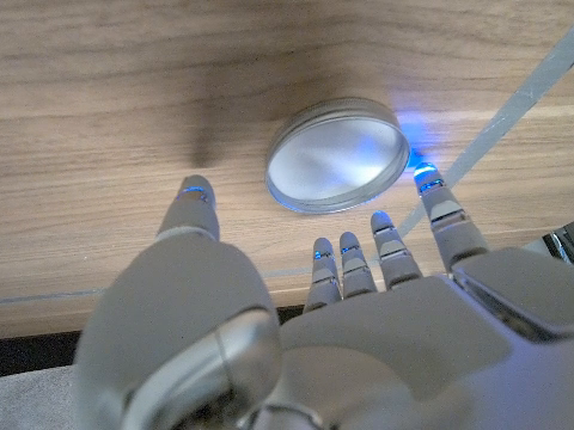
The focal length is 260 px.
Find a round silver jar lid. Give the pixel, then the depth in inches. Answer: x=336, y=154, 6in
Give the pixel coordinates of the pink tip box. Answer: The camera can't see the pink tip box from here.
